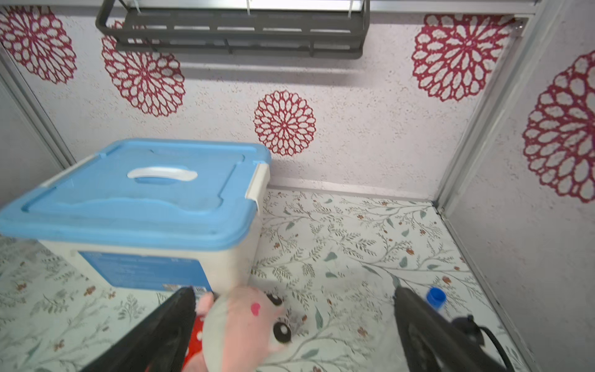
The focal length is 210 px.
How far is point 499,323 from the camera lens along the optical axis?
341 millimetres

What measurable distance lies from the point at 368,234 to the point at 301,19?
1.449 feet

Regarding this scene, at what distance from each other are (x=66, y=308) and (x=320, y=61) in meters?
0.65

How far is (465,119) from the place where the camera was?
1.620ft

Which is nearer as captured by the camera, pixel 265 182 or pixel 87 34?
pixel 265 182

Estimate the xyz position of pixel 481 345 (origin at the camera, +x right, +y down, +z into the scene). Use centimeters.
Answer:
(21.5, 17.8, 23.9)

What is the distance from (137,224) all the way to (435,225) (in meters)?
0.59

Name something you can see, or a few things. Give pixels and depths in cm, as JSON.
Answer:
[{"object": "blue cap", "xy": [436, 297], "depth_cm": 20.9}]

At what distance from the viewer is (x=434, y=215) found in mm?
534

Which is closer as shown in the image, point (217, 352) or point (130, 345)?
point (130, 345)

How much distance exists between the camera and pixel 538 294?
1.150 ft

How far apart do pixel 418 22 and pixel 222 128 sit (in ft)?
1.66

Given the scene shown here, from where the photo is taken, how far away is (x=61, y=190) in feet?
1.01

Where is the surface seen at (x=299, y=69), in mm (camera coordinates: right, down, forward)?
(9, -243, 485)

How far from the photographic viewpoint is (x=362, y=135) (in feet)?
1.80

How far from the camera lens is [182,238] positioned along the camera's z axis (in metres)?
0.24

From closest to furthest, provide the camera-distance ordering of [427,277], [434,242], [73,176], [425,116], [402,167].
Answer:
[73,176]
[427,277]
[434,242]
[425,116]
[402,167]

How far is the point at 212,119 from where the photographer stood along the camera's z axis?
578mm
